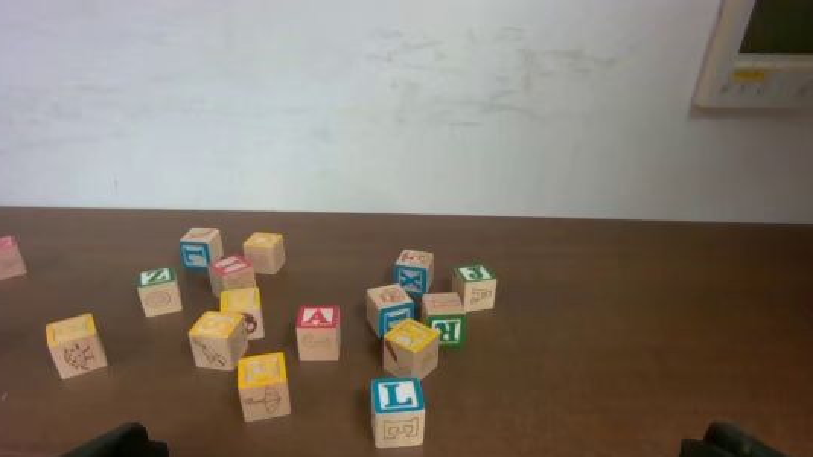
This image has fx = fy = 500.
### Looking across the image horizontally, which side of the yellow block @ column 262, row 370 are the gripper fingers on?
right

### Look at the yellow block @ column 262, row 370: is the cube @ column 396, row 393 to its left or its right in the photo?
right

